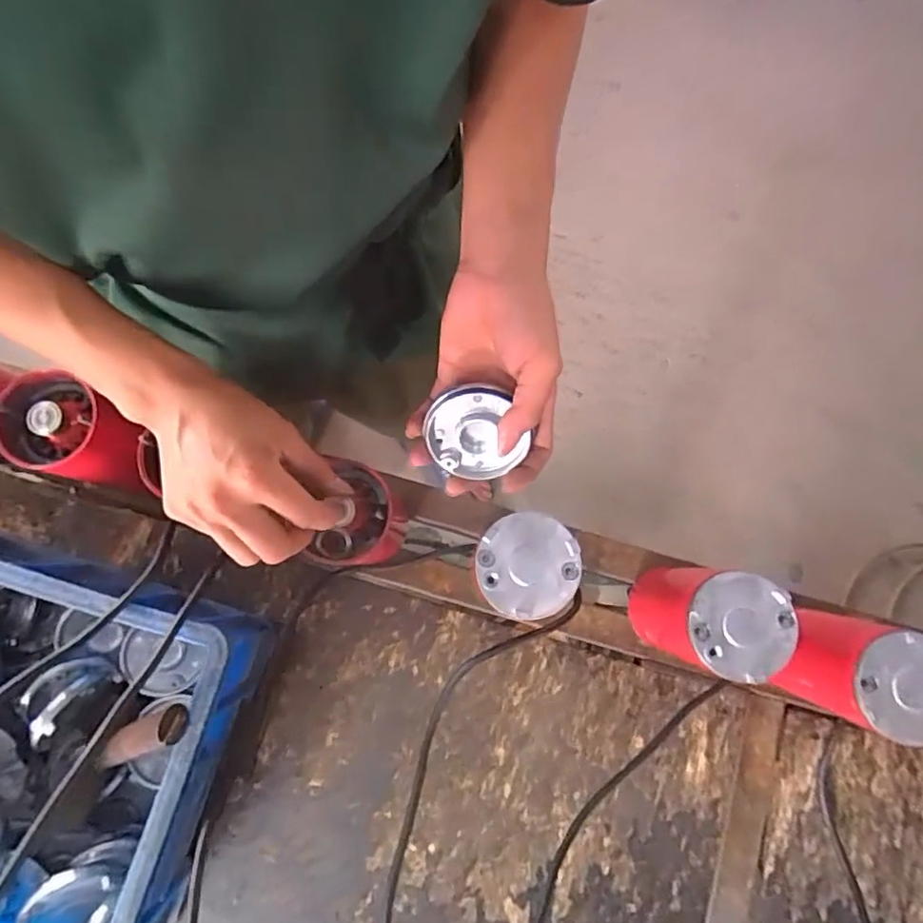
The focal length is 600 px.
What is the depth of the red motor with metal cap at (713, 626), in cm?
49.7
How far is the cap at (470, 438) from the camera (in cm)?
41.6
